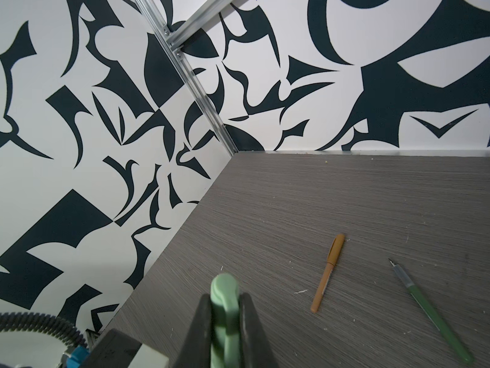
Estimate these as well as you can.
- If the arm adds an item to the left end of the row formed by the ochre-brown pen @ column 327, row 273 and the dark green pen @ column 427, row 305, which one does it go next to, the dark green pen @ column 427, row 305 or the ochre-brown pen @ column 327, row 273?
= the ochre-brown pen
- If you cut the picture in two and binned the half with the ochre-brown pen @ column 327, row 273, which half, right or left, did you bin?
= right
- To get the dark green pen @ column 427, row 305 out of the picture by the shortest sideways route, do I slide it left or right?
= right
